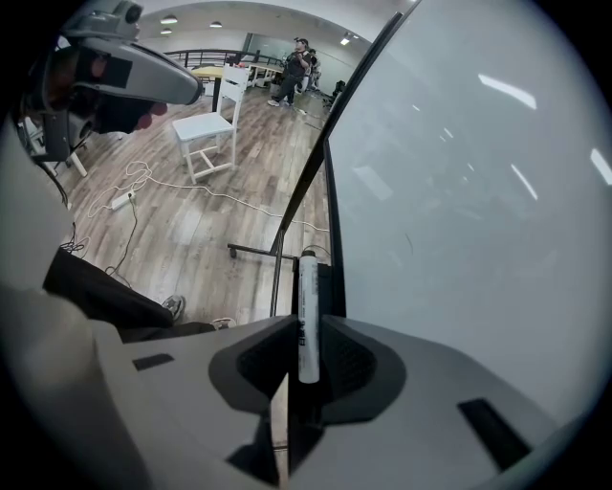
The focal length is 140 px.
Seen from the camera, the whiteboard marker at pixel (x=308, y=288) lies at a depth of 4.5 in.
The distance between the camera and point (x=188, y=218) comes out to 34.0 in.
In the depth comparison of point (x=357, y=176) and point (x=237, y=143), the closer one is point (x=357, y=176).
